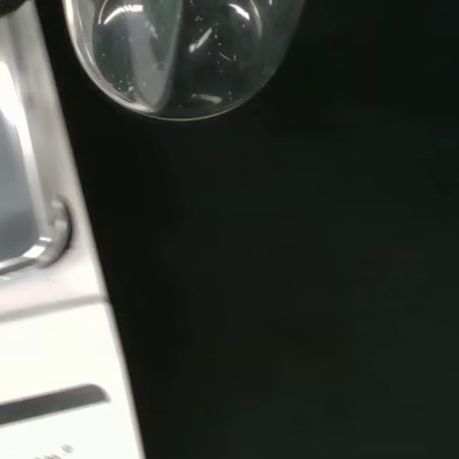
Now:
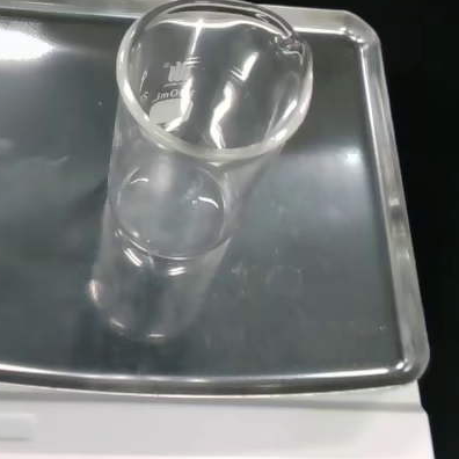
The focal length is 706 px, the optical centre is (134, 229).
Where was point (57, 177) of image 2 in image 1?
out of view
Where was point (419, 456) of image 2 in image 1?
[95, 357]
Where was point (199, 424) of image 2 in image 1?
out of view
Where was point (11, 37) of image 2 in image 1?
out of view
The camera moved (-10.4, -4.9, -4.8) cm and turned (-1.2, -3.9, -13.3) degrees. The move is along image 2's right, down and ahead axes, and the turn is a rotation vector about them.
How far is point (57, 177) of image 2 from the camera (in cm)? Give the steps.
In image 1: out of view, so can't triangulate
Depth by eye ≈ 25.6 cm
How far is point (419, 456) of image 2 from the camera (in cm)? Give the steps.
In image 1: (95, 357)
Lens distortion: small
With the camera's turn undone = (95, 357) rotated by (1.2, 3.9, 13.3) degrees = (116, 335)
Disparity in x = 116 − 419 = -303 px
Pixels from centre = 116 − 134 = -18 px
Depth = (focal length × move right − pixels from centre × move ahead) ÷ disparity = (706 × (-10.4) − (-18) × (-4.8)) ÷ (-303) = (-7342.4 − 86.4) ÷ (-303) = -7428.8 ÷ (-303) = 24.5 cm
